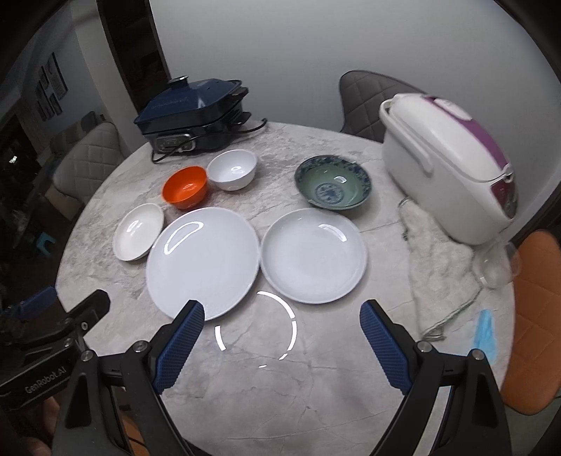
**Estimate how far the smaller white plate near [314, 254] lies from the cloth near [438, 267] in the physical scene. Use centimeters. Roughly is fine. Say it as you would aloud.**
Twenty-three centimetres

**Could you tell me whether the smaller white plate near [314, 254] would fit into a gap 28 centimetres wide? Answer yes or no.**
Yes

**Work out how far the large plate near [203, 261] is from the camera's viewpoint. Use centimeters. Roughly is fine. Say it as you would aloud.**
Thirty-seven centimetres

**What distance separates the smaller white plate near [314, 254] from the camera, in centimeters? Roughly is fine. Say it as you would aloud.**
Thirty-seven centimetres

